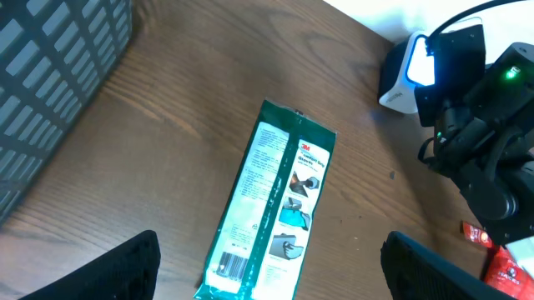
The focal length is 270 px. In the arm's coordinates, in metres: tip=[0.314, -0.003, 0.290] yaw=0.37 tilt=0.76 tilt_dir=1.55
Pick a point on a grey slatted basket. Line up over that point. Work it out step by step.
Grey slatted basket: pixel (65, 36)
Where the gripper would land: (192, 222)
Error right in the image ≈ -0.122 m
Error up in the image ≈ 0.144 m
Image right, in the arm's axes = (cos(yaw), sin(yaw)) = (cos(0.37), sin(0.37)) = (0.932, 0.362)
Image up, in the arm's axes = (-sin(yaw), cos(yaw)) = (-0.362, 0.932)
Move = error right * image right + error up * image up = -0.122 * (0.932, 0.362) + 0.144 * (-0.362, 0.932) = (-0.166, 0.090) m
Target = tip + move = (0.314, -0.003) + (-0.166, 0.090) = (0.148, 0.087) m
Distance to move = sqrt((-0.166)^2 + 0.090^2) = 0.189 m
Lined up before moving (within 0.02 m)? 0.189 >= 0.02, so no
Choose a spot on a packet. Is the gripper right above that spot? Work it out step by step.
Packet: pixel (254, 262)
Where the gripper would land: (192, 222)
Error right in the image ≈ 0.085 m
Error up in the image ≈ -0.052 m
Image right, in the arm's axes = (cos(yaw), sin(yaw)) = (cos(0.37), sin(0.37)) = (0.932, 0.362)
Image up, in the arm's axes = (-sin(yaw), cos(yaw)) = (-0.362, 0.932)
Move = error right * image right + error up * image up = 0.085 * (0.932, 0.362) + (-0.052) * (-0.362, 0.932) = (0.098, -0.018) m
Target = tip + move = (0.314, -0.003) + (0.098, -0.018) = (0.412, -0.021) m
Distance to move = sqrt(0.098^2 + (-0.018)^2) = 0.100 m
Lined up (within 0.02 m)? 0.100 >= 0.02, so no
